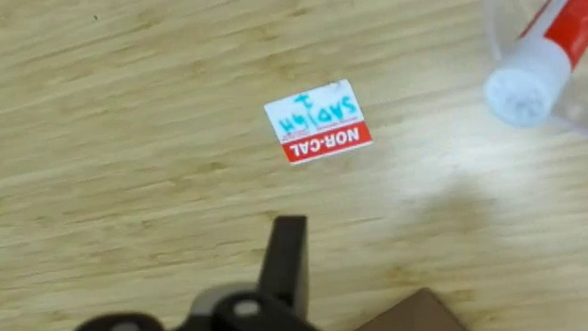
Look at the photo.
How far off is the small label near 319,121 from whoever took this picture? No need to be exact. Reply in plain English.
Answer:
Close to 37 cm.
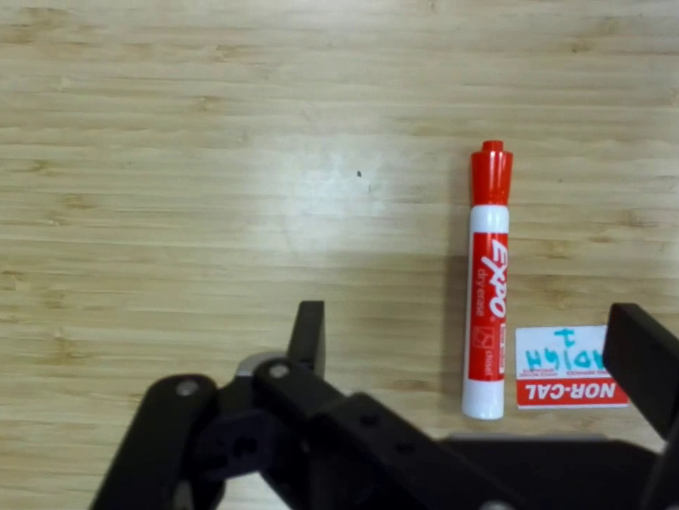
How far off is pixel 6,114 from whoever took this picture? No need to be exact. Reply in plain English.
Answer:
Close to 26 cm.
